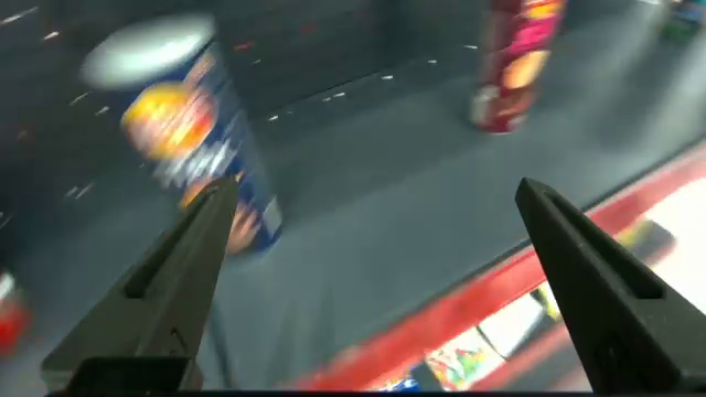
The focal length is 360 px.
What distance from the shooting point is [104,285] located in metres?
0.36

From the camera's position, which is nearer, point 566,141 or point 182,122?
point 182,122

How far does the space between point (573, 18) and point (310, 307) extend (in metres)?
0.67

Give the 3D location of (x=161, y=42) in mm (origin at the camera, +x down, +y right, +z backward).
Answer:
(-106, -124, -233)

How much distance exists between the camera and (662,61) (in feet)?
1.72

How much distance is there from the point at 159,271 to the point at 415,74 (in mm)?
509

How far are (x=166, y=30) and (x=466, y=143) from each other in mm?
333

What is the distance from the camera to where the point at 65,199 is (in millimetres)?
422

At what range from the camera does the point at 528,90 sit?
410 mm

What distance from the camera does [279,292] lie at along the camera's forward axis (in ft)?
1.07

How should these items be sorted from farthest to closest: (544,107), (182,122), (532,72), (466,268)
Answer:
(544,107) → (532,72) → (466,268) → (182,122)

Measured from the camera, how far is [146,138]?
24.6 cm

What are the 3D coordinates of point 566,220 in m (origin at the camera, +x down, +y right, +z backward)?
(0.004, 0.061, -0.103)

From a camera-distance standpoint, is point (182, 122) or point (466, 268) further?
point (466, 268)

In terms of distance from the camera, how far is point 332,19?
1.374 ft

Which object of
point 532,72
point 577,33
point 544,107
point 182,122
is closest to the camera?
point 182,122

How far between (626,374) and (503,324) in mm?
682

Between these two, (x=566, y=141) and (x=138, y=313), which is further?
(x=566, y=141)

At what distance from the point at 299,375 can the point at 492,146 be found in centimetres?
32.9

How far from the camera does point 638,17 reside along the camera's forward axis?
63.0cm

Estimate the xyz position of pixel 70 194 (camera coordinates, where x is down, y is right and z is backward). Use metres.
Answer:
(-0.014, -0.330, -0.419)

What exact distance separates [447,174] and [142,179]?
0.37m

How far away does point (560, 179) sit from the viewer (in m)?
0.38
